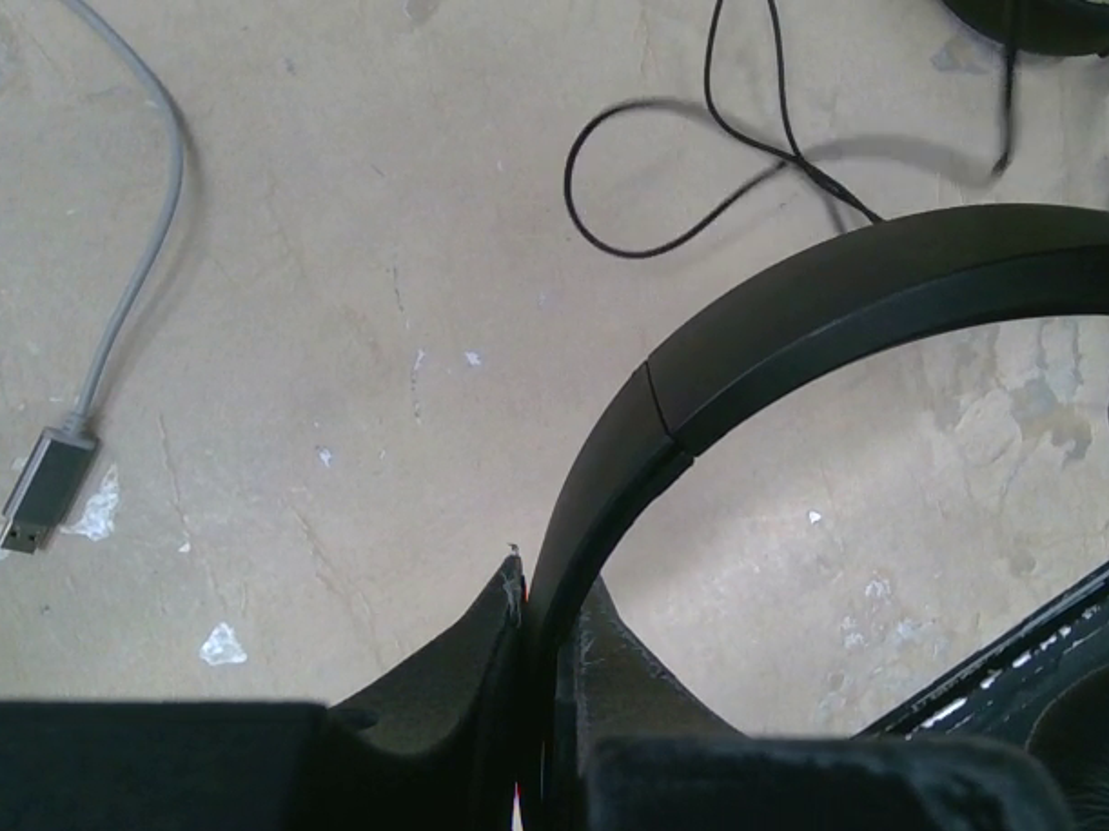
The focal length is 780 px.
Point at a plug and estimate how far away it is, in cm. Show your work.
Location: (58, 461)
Edges: (15, 551), (74, 434)
Size in pixels = √((74 - 15)² + (551 - 434)²) = 131 px
Real size ≈ 4.8 cm
Distance = focal length · real size / size in pixels = 780 · 4.8 / 131 = 28.6 cm
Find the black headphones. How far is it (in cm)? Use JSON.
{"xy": [930, 273], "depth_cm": 8.0}
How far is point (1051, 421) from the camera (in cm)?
37.1
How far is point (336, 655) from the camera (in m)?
0.31
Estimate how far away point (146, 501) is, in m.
0.30
